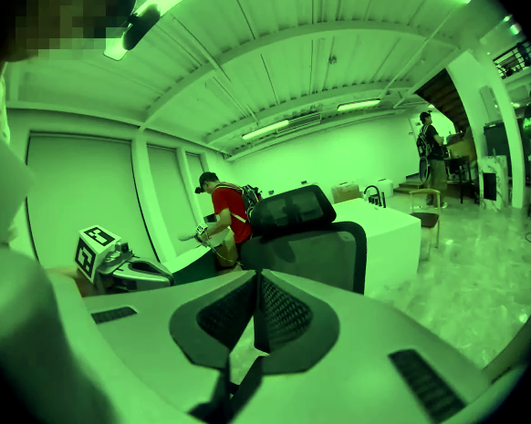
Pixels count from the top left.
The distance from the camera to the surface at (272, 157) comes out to 4.2m.
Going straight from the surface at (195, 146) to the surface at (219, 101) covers 1.4m.
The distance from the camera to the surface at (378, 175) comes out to 3.6m.
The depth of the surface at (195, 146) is 3.0m.
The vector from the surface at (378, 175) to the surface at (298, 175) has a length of 2.6m.
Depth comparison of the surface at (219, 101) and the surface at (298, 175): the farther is the surface at (298, 175).
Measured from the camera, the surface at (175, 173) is 2.5m away.
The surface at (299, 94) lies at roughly 2.3m from the camera.
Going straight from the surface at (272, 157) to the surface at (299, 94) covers 2.1m.
